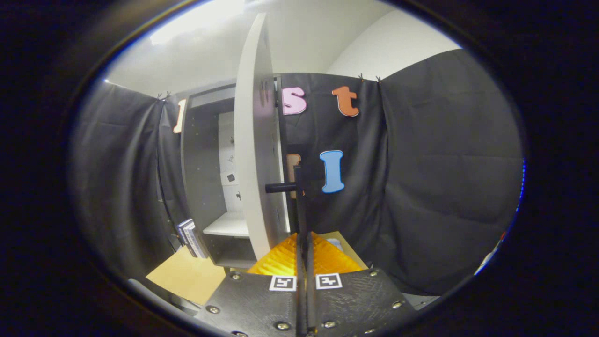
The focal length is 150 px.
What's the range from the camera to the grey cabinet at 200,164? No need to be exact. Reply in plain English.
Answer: It's about 55 centimeters away.
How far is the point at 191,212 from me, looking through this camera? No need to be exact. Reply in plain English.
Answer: I'd estimate 44 centimeters.
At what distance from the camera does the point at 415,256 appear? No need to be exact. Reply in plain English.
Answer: That's 70 centimeters.
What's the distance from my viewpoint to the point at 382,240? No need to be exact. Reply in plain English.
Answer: It's about 110 centimeters away.
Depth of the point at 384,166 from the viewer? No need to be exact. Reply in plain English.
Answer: 108 centimeters.
